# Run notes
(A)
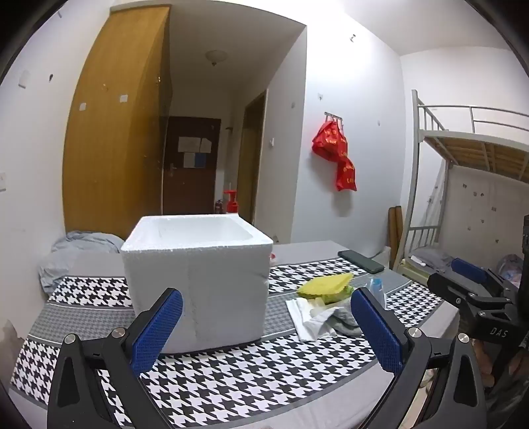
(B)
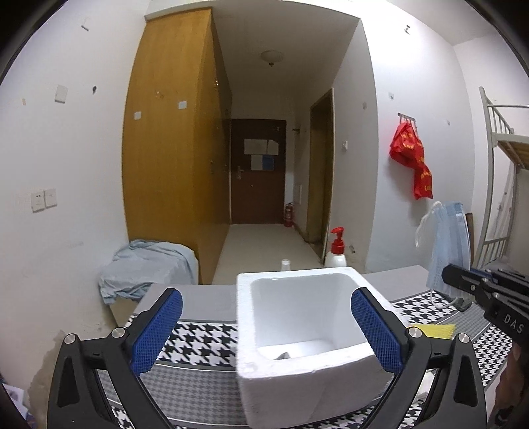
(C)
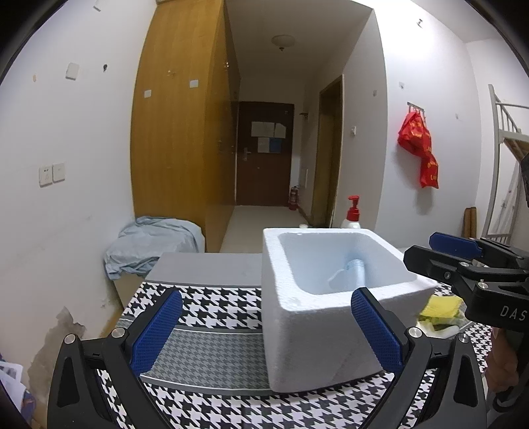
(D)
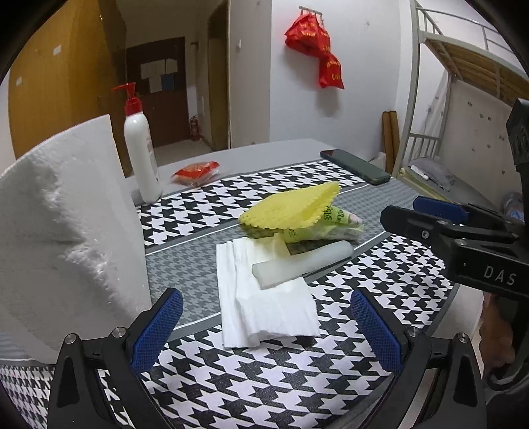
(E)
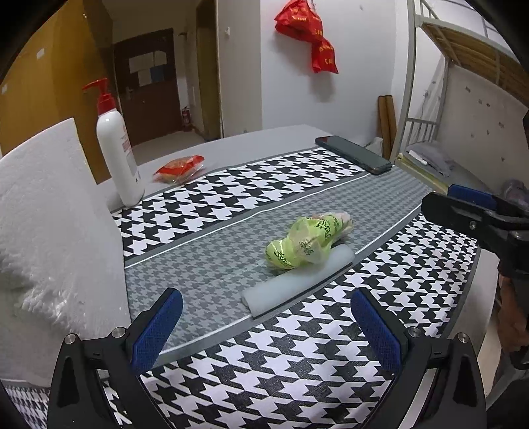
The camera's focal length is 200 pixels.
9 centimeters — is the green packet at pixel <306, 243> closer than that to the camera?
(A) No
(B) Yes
A
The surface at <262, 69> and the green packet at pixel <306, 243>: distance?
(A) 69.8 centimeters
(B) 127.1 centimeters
B
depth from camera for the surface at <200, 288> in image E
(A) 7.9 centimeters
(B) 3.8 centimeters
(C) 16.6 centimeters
C
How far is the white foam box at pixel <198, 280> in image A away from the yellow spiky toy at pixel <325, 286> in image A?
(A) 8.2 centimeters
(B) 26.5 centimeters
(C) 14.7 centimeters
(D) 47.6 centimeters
B
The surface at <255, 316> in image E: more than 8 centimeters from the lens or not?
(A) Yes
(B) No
A
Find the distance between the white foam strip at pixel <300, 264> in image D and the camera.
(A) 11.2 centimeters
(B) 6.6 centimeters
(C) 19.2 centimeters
C
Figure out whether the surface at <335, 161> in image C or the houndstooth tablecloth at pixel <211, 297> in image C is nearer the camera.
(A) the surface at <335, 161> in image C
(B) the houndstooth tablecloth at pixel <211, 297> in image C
B
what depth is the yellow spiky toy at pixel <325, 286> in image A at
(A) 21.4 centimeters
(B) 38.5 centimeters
B
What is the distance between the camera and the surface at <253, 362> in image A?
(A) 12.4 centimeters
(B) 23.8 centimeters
B
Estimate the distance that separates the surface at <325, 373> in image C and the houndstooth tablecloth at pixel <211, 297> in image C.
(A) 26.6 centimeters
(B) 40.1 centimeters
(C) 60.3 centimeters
A
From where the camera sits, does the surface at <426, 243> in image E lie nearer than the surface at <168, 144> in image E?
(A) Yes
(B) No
A
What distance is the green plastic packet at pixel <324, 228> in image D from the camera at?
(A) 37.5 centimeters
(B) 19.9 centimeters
B
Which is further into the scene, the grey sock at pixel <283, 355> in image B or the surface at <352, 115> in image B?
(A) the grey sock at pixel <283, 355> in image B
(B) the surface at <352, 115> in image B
B
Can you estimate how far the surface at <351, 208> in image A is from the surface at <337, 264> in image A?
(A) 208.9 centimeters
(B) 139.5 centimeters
B
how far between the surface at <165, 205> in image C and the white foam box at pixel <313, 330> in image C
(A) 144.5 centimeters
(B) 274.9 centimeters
A
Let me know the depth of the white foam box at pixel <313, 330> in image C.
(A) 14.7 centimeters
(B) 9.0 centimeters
A
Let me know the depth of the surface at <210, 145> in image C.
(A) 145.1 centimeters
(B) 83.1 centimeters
A
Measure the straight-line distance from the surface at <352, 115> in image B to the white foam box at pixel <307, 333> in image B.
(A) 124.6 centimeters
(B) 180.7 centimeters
B
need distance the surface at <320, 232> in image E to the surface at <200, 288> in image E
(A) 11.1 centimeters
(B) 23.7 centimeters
A
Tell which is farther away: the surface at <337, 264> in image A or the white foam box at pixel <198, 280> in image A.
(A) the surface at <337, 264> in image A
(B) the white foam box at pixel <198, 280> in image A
A
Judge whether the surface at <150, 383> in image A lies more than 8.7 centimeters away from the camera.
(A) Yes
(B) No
A
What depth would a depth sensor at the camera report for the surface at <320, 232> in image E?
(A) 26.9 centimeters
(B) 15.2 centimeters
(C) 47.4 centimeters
B
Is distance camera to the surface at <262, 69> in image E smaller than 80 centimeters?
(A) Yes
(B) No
B
